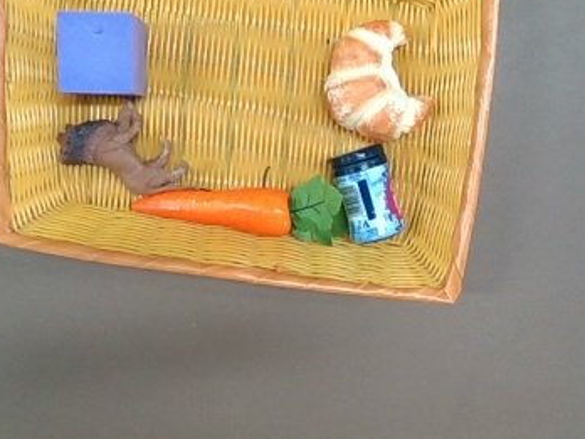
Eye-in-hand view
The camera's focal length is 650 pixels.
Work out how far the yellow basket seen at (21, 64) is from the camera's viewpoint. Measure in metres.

0.539 m

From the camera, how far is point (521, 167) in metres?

0.582 m

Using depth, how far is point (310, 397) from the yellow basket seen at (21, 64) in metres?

0.385 m

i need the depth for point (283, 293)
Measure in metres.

0.600 m

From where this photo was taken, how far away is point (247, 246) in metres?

0.566 m

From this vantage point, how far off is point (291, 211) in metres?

0.572 m

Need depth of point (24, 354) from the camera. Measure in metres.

0.610 m

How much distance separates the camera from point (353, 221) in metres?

0.557 m

